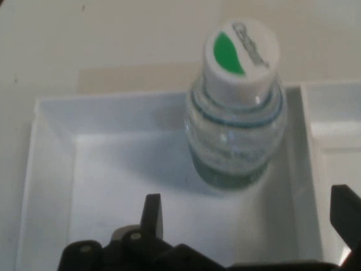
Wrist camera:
Depth of the box wall seen at x=54, y=149 from the viewer (cm)? Format: JSON
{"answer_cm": 31.1}

How far off is the spot at x=36, y=257 from whoever took this picture (cm)? Format: JSON
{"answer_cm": 27.9}

Please report the distance between the lens and the spot at x=142, y=100. (in cm) Format: JSON
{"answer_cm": 29.3}

Depth to the spot at x=101, y=95, please. (in cm) Format: JSON
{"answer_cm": 28.5}

